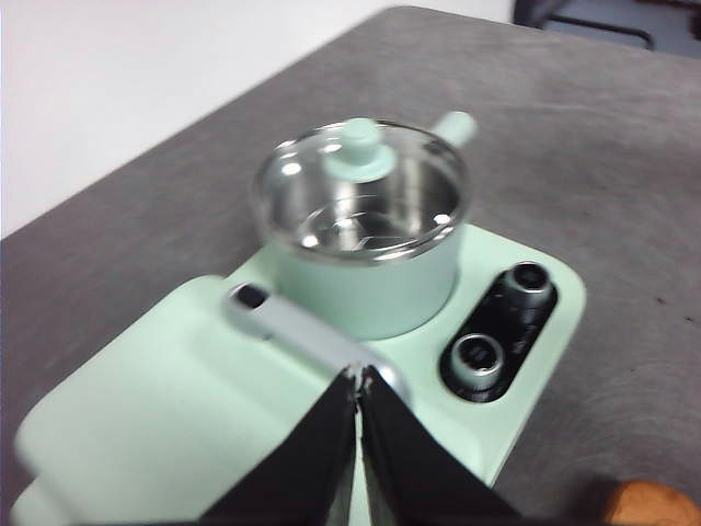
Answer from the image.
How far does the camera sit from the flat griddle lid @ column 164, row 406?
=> 31.0 cm
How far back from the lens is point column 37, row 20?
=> 51.9 cm
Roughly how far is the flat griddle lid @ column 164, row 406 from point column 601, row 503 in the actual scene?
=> 29.6 cm
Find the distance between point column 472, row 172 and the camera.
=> 60.2 cm
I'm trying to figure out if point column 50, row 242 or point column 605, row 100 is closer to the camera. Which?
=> Point column 50, row 242
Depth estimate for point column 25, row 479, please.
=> 37.7 cm
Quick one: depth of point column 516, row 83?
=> 74.2 cm
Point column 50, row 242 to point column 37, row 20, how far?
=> 23.5 cm
